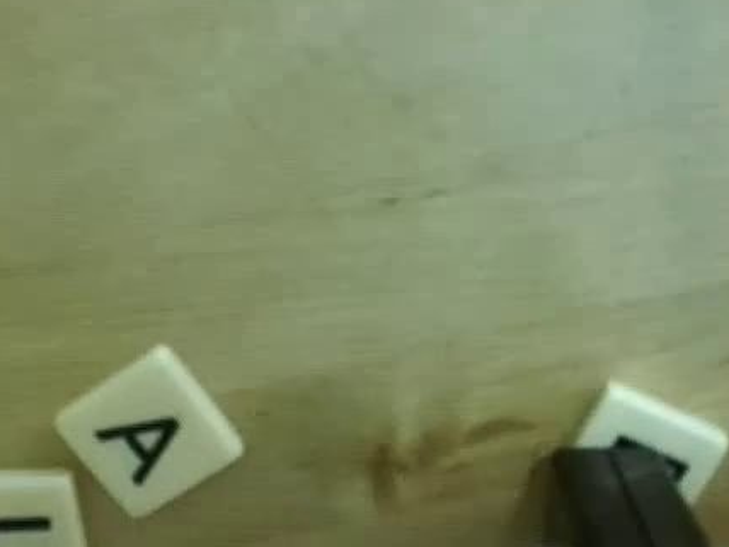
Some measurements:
[INFO] width of the block in scene: 2.0 centimeters.
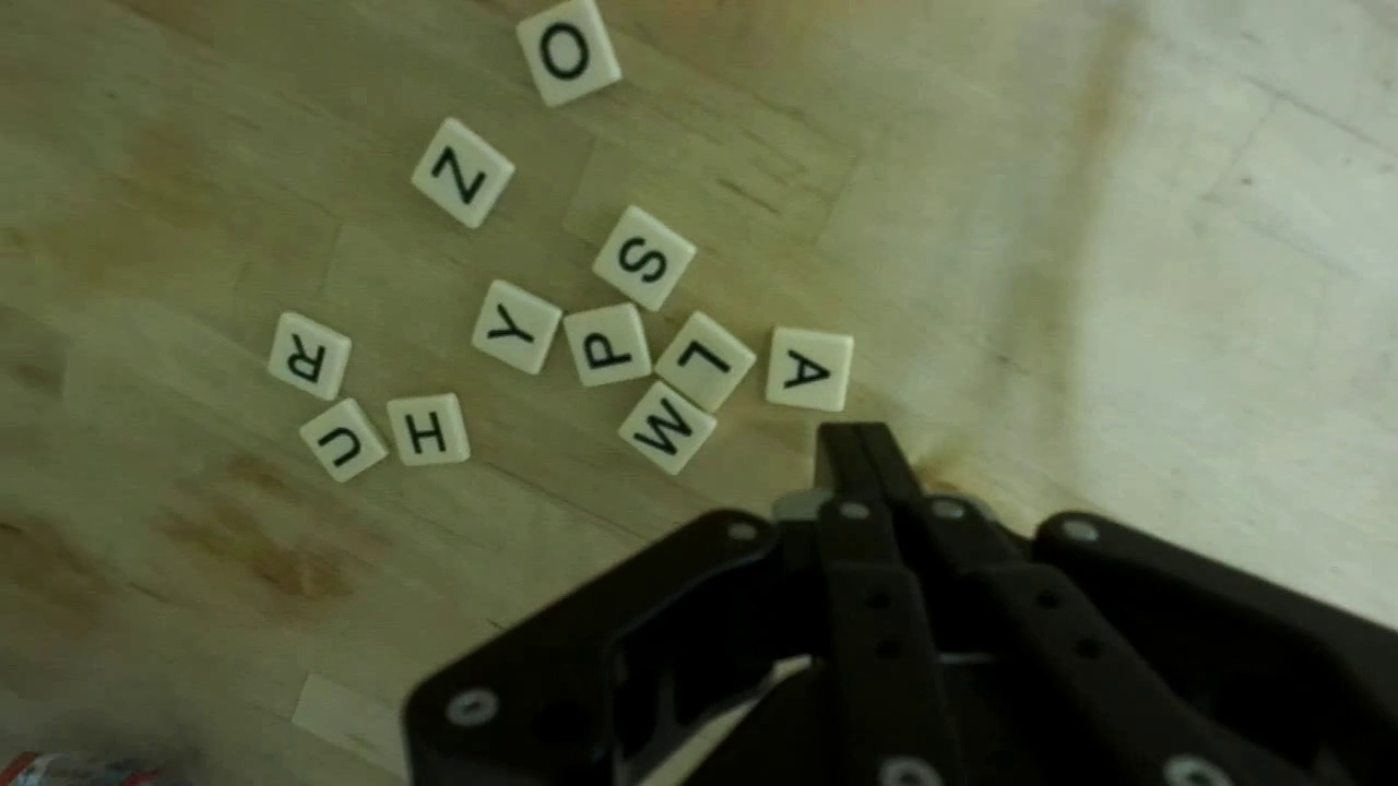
[INFO] width of one of the loose blocks in scene: 1.9 centimeters.
